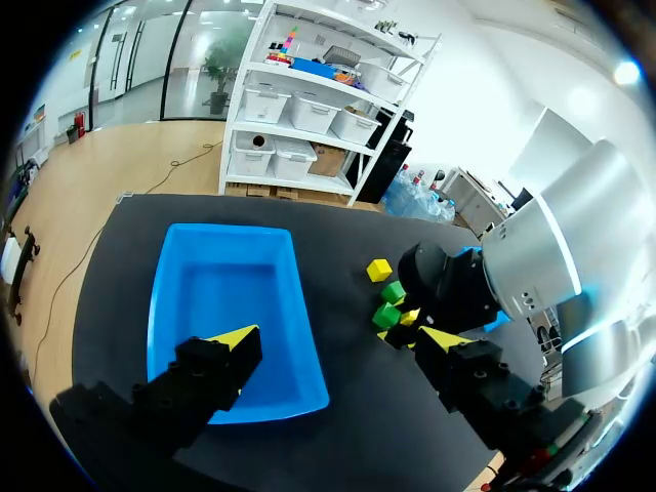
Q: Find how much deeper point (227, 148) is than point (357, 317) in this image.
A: 851 mm.
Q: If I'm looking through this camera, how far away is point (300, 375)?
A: 214 mm.
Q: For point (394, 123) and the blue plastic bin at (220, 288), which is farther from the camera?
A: Point (394, 123).
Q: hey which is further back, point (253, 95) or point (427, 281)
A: Point (253, 95).
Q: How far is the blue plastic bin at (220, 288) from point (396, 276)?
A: 328 mm.
